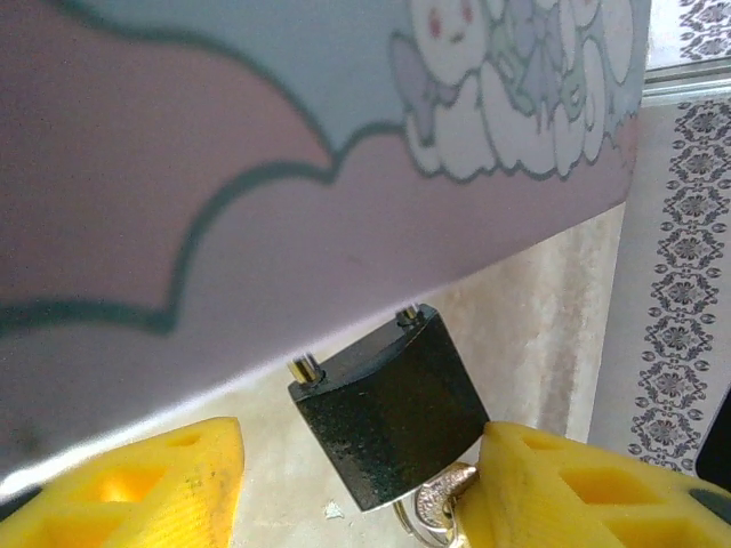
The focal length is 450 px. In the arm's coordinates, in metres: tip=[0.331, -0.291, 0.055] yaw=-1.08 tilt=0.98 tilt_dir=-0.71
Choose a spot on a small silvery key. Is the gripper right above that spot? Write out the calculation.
Small silvery key: pixel (439, 499)
Where the gripper would land: (361, 441)
Error right in the image ≈ 0.005 m
Error up in the image ≈ -0.010 m
Image right, in the arm's axes = (cos(yaw), sin(yaw)) = (cos(-1.08), sin(-1.08)) = (0.471, -0.882)
Image up, in the arm's axes = (-sin(yaw), cos(yaw)) = (0.882, 0.471)
Move = error right * image right + error up * image up = 0.005 * (0.471, -0.882) + (-0.010) * (0.882, 0.471) = (-0.006, -0.009) m
New position = tip + move = (0.331, -0.291) + (-0.006, -0.009) = (0.325, -0.300) m
Length of the move = sqrt((-0.006)^2 + (-0.009)^2) = 0.011 m
Lined up (within 0.02 m)? 0.011 < 0.02, so yes
